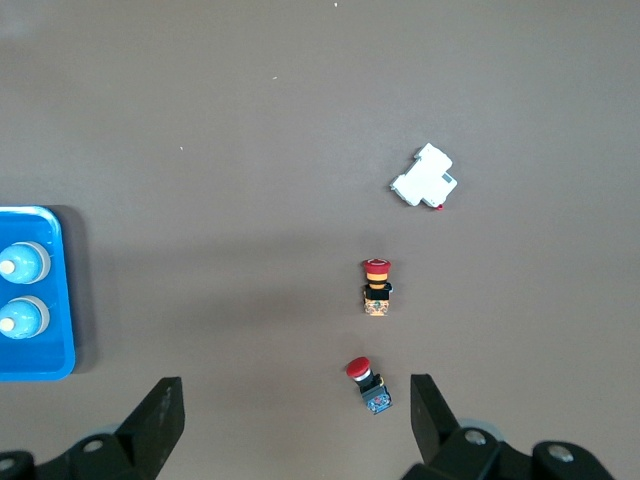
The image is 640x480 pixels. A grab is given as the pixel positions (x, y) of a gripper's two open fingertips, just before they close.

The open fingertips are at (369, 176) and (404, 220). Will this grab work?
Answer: No

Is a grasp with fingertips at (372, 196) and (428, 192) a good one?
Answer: No

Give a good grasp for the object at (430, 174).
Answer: [[399, 165], [449, 197]]

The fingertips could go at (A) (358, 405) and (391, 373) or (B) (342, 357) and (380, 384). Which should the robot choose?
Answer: A

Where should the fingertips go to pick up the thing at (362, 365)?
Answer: [[353, 391], [386, 373]]

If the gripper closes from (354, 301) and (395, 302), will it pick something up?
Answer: Yes

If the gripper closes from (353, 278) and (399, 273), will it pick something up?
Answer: Yes

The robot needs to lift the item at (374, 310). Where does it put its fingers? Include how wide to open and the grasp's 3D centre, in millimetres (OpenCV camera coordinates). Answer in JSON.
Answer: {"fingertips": [[357, 286], [398, 285]], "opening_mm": 60, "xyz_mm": [82, 65, 566]}

